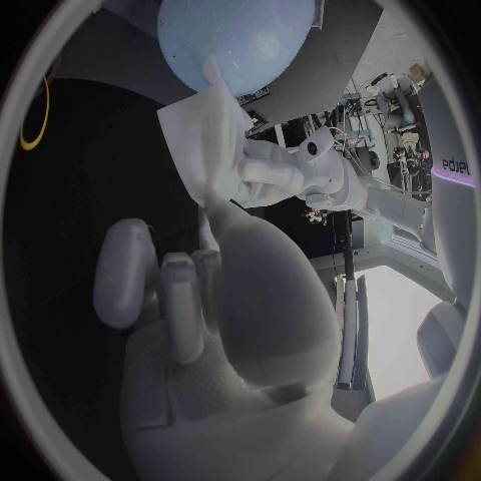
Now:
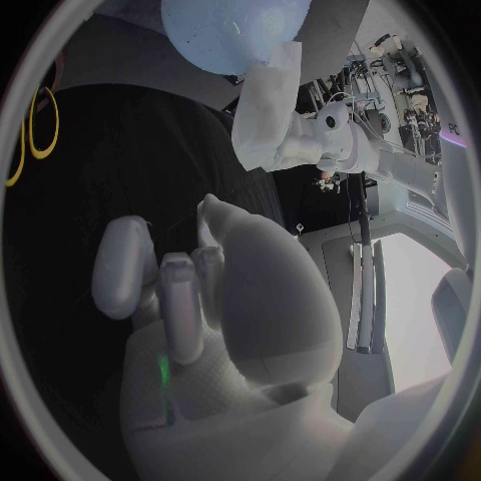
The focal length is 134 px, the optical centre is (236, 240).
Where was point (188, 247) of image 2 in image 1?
hidden
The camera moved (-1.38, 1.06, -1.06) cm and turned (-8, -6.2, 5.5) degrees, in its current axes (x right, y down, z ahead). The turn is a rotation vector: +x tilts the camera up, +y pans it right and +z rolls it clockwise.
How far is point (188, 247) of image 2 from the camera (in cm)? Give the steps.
In image 1: hidden, so can't triangulate
Depth ~ 63.2 cm
